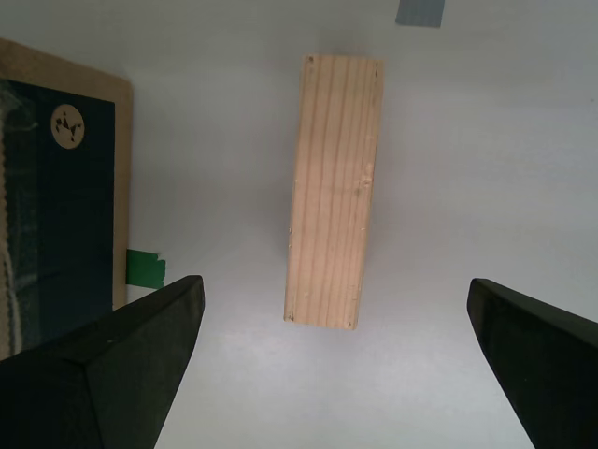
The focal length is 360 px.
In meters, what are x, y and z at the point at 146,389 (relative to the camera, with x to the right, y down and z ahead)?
(-0.034, 0.034, 0.076)

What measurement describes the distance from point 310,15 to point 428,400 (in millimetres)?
258

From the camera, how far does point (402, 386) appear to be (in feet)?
0.81

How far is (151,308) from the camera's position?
3.20 inches

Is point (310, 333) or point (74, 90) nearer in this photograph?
point (74, 90)

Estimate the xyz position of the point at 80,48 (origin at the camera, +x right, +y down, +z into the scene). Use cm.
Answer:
(-14.2, -11.3, 22.8)

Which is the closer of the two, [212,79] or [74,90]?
[74,90]

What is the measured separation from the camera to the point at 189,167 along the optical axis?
0.23 m

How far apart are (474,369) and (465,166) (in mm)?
134

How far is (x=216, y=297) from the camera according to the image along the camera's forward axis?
0.818 feet

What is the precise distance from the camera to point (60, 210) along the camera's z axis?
0.18 meters

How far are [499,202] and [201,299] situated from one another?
0.19m

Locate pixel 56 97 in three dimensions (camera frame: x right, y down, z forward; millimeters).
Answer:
(-118, -61, 171)

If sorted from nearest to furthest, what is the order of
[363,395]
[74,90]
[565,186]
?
[74,90], [565,186], [363,395]

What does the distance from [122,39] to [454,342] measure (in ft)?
0.94

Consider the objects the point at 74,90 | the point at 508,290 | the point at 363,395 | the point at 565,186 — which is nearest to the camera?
the point at 508,290

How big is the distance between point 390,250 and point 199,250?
12.5 cm

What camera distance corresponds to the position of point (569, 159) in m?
0.21

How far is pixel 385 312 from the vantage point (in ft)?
0.79

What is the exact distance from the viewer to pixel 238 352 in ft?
0.84

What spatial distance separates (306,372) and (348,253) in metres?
0.13

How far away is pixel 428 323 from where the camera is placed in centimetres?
23.8

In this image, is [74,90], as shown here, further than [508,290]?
Yes
